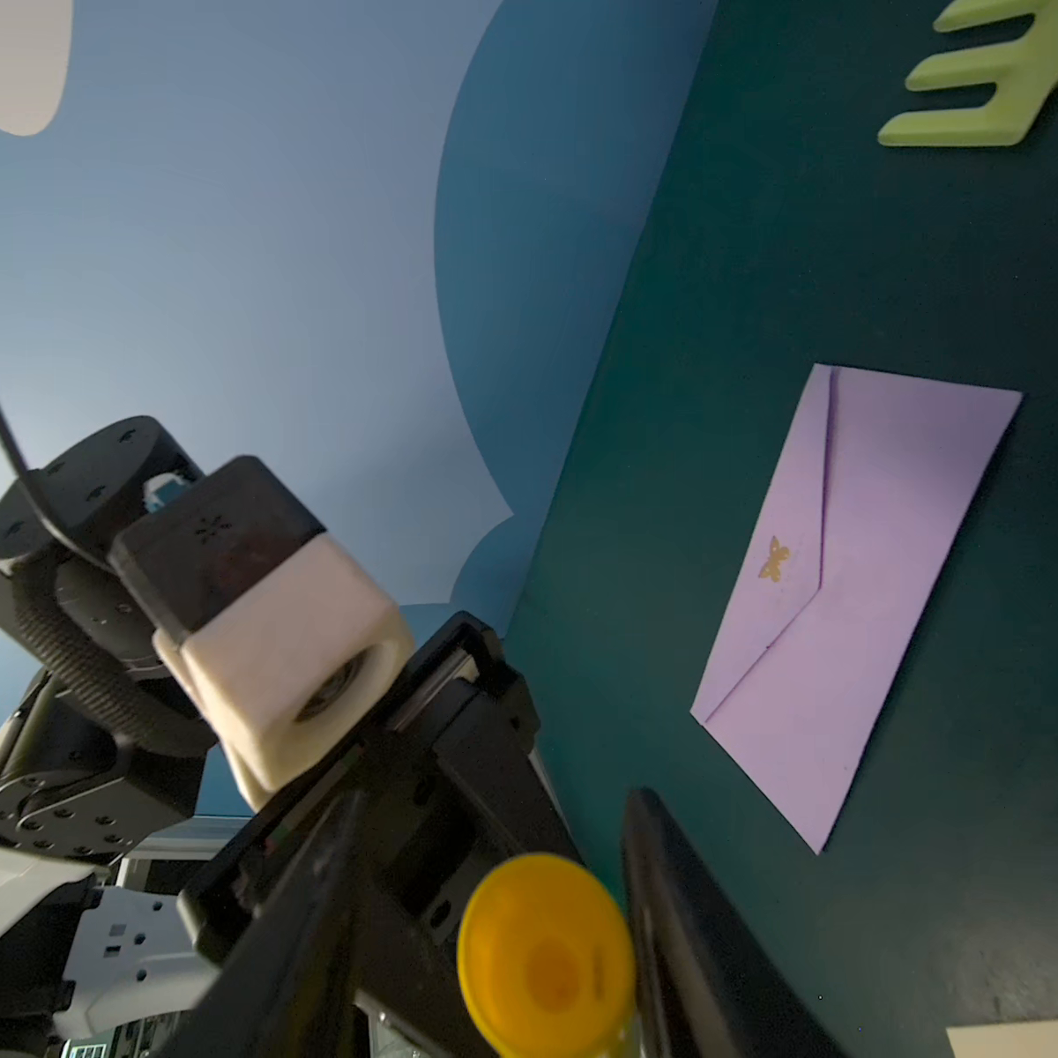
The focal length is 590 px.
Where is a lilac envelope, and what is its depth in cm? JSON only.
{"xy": [891, 443], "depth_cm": 30.1}
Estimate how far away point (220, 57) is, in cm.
47.6
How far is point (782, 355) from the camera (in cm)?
38.3
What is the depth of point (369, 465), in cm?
61.5
